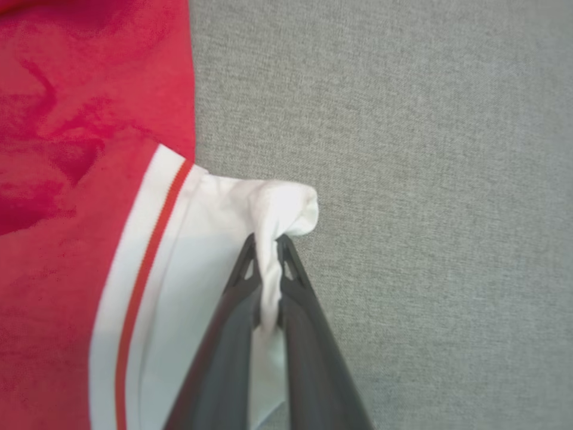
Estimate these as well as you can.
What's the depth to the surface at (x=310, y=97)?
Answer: 0.141 m.
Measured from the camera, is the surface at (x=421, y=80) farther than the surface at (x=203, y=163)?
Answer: Yes.
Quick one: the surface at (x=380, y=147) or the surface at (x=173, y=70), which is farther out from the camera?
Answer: The surface at (x=380, y=147).
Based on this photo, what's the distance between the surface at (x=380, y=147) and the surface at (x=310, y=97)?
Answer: 0.042 m.
